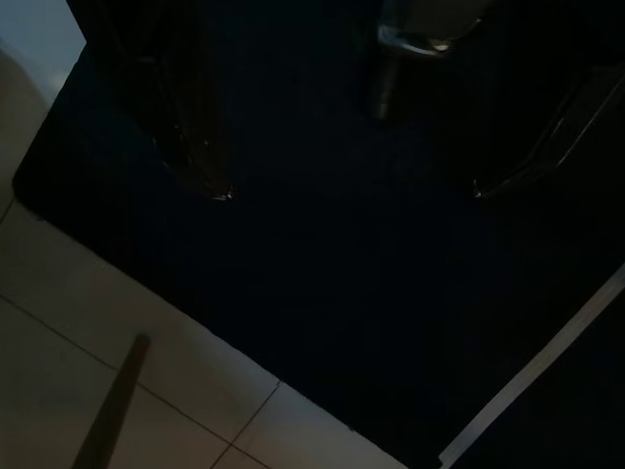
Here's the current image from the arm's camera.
Prompt: how much deeper in the frame is the point at (236,456) than the point at (325,88)
Give it in m.
Response: 0.161

Prompt: how much deeper in the frame is the point at (165,379) than the point at (119,421)
Give it in m.
Response: 0.198

Prompt: Looking at this photo, what's the depth of the point at (316,451)? Give it in m.
Response: 0.810

Prompt: What distance separates the point at (228,440) from the camera? Give it in m.
Response: 0.812

Prompt: Determine whether the point at (200,325) is positioned at a distance of less than 1 m from the camera.
Response: Yes

